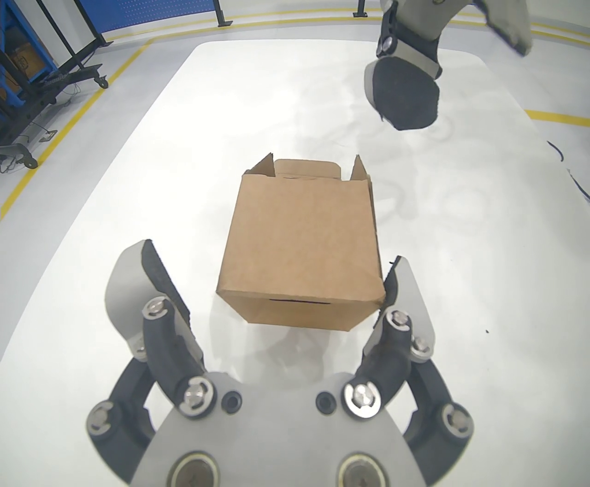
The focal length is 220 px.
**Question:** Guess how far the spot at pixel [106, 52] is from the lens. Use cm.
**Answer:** Roughly 233.2 cm.

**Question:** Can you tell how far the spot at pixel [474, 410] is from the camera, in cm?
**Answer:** Roughly 13.7 cm.

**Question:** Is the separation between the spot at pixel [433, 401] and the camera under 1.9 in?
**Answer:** No.

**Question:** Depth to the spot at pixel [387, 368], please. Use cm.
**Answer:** Roughly 6.6 cm.

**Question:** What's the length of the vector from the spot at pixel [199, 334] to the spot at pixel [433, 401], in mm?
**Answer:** Roughly 155 mm.

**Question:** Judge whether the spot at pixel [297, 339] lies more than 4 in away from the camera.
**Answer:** Yes.

